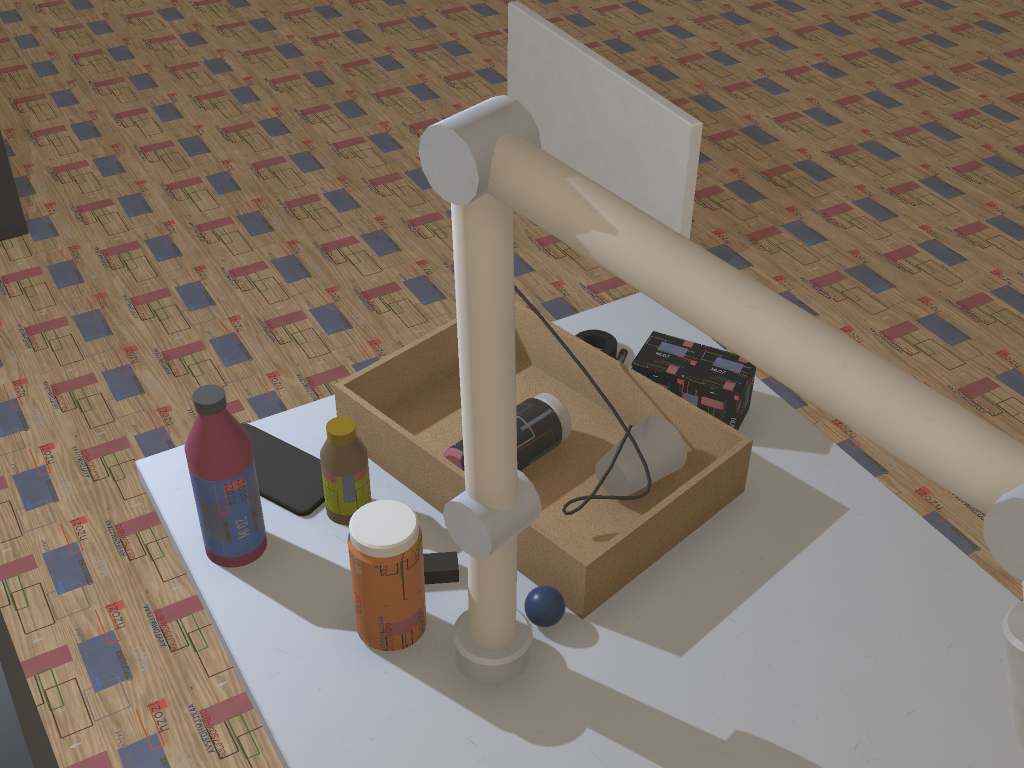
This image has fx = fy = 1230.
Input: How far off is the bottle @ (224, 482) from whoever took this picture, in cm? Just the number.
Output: 117.9
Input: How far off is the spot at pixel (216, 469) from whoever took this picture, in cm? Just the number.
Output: 116.7
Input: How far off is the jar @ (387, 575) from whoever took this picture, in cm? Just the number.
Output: 109.7
